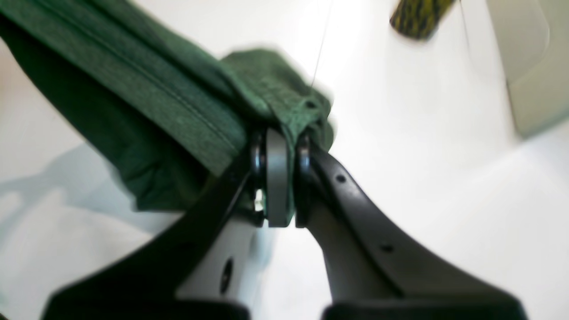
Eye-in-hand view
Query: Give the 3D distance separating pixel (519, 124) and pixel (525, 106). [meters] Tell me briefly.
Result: Pixel (519, 124) and pixel (525, 106) are 0.027 meters apart.
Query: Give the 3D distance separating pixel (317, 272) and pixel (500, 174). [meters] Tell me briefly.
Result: Pixel (317, 272) and pixel (500, 174) are 0.306 meters apart.
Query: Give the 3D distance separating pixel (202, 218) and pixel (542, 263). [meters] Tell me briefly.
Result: Pixel (202, 218) and pixel (542, 263) are 0.443 meters apart.
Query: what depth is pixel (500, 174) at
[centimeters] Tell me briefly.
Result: In this image, the depth of pixel (500, 174) is roughly 35.2 centimeters.
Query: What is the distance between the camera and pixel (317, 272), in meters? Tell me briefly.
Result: The distance between the lens and pixel (317, 272) is 0.281 meters.
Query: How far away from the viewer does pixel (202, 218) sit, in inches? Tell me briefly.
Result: Pixel (202, 218) sits 2.6 inches from the camera.
